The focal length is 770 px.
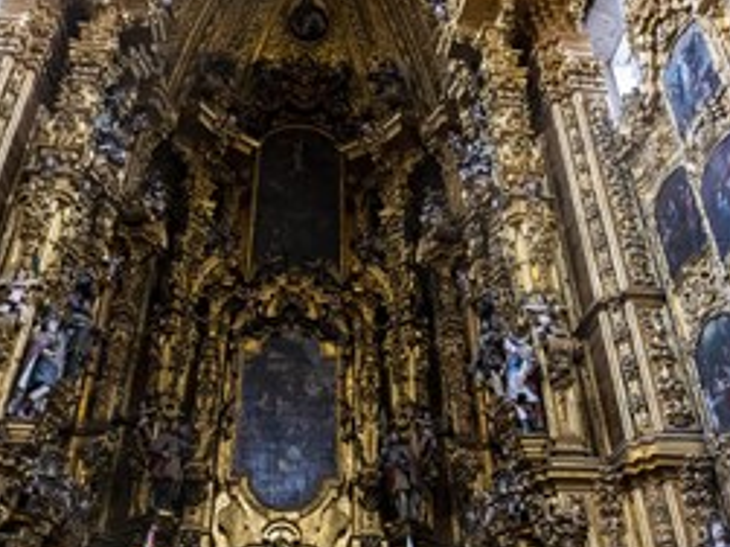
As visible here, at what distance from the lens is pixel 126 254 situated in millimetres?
15609

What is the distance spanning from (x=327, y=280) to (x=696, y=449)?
9.92 meters

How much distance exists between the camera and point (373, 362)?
16383mm

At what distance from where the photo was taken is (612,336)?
1051cm

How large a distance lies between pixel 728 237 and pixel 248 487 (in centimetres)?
947

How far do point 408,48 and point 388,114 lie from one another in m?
1.55

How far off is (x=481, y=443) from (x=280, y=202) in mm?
8417

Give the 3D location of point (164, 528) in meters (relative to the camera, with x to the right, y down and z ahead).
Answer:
(-3.49, 4.44, 13.08)

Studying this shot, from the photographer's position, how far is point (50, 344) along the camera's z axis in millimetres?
10335

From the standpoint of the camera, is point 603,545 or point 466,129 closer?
point 603,545

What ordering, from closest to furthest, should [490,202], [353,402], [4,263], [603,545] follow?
[603,545] < [4,263] < [490,202] < [353,402]

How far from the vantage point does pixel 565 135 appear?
12.8m

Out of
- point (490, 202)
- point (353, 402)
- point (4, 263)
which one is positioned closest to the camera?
point (4, 263)

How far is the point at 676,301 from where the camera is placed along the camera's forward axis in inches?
412

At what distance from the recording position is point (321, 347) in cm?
1683

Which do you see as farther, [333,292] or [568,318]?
[333,292]

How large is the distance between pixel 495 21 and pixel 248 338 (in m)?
8.12

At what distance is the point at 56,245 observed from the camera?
35.9 ft

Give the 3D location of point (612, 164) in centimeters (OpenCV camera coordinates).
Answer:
(383, -166, 1230)

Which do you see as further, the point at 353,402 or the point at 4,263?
the point at 353,402

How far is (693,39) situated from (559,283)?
378 cm

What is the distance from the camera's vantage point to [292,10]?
19138mm

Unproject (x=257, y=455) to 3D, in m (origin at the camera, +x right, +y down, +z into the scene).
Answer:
(-2.15, 3.65, 15.13)
